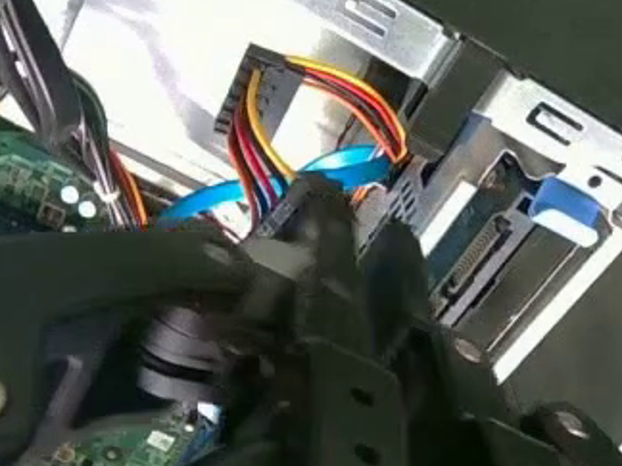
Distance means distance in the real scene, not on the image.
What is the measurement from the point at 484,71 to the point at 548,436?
0.257 feet

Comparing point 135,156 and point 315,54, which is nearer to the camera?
point 315,54

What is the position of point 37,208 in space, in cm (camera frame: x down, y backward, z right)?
(-1.1, -34.5, -12.4)

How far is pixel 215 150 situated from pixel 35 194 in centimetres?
8.3

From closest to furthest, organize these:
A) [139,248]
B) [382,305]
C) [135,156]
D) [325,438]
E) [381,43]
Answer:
[325,438] < [139,248] < [382,305] < [381,43] < [135,156]

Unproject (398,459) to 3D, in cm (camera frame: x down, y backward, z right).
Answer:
(2.5, -8.2, 0.9)

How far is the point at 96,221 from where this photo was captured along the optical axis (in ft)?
1.12

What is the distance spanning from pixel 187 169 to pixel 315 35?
0.281 ft

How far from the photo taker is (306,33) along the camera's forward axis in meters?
0.32

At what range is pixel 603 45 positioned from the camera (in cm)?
15.1

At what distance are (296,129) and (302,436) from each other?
268mm

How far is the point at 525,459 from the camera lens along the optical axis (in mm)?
93

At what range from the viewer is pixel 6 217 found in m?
0.34

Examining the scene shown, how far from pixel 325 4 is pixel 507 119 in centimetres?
4.5

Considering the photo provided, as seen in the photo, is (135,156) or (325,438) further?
(135,156)

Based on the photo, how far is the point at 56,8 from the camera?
26.1 centimetres

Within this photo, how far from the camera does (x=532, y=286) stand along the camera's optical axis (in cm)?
20.3

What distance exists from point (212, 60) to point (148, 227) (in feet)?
0.78

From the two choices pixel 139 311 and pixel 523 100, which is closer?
pixel 139 311

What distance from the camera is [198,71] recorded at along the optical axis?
334 millimetres

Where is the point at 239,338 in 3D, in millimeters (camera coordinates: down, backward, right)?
(15, -107, -10)

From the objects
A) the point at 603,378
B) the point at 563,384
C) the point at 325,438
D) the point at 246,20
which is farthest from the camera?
the point at 246,20

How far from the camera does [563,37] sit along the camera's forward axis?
0.15 meters
